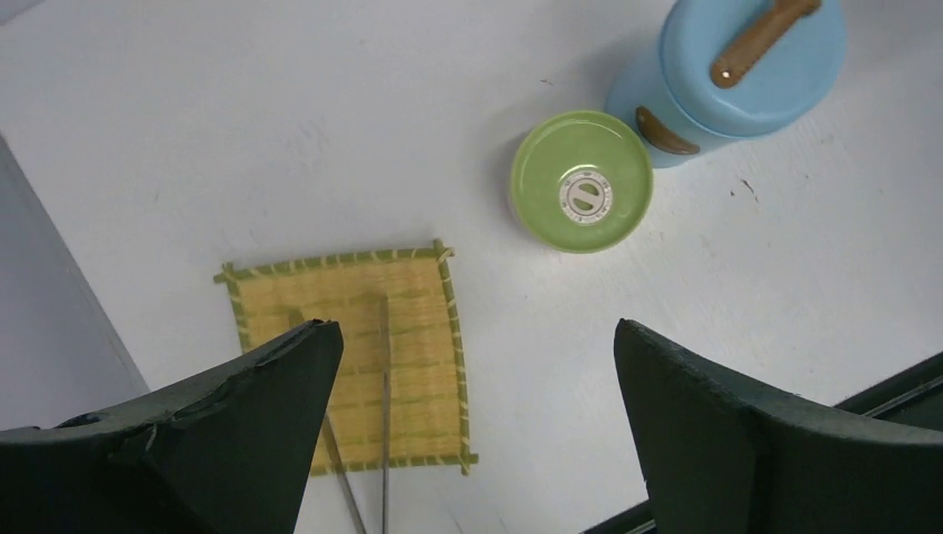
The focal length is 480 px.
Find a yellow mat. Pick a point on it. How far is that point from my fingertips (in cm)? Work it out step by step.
Where the fingertips would meet: pixel (472, 332), depth: about 14.9 cm
Yellow mat: pixel (423, 334), depth: about 46.1 cm
Ahead = object depth - fingertip depth = 46.1 - 14.9 = 31.2 cm
Right of the fingertips: about -5.0 cm
Down from the fingertips: about 4.1 cm
Total distance = sqrt(ahead^2 + right^2 + down^2) = sqrt(31.2^2 + (-5.0)^2 + 4.1^2) = 31.9 cm
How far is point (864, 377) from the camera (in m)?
0.466
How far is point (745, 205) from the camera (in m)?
0.457
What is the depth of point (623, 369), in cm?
14.0
